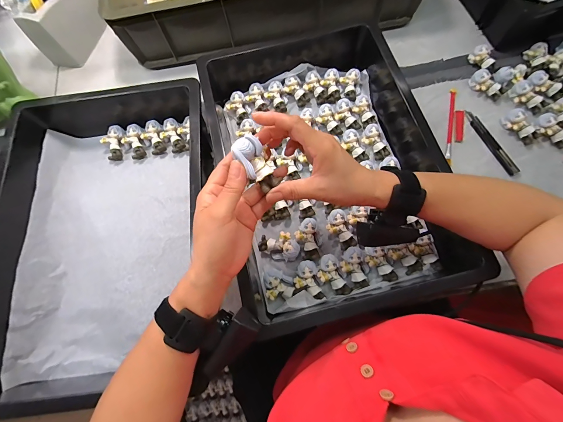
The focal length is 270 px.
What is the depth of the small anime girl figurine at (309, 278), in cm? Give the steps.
Edge pixels: (305, 260), (317, 299)
Physical size parallel to the image plane ≈ 6.2 cm
Size in the image = √((317 − 305)² + (299 − 260)²) = 41 px
Depth = focal length × physical size / size in the image = 270 × 6.2 / 41 = 40.8 cm
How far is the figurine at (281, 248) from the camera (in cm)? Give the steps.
Edge pixels: (258, 246), (300, 246)
Physical size parallel to the image plane ≈ 6.7 cm
Size in the image = 300 − 258 = 42 px
Depth = focal length × physical size / size in the image = 270 × 6.7 / 42 = 43.1 cm
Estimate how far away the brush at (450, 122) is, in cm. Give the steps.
Edge pixels: (453, 89), (448, 163)
Physical size parallel to the image plane ≈ 14.1 cm
Size in the image = √((453 − 448)² + (163 − 89)²) = 74 px
Depth = focal length × physical size / size in the image = 270 × 14.1 / 74 = 51.4 cm
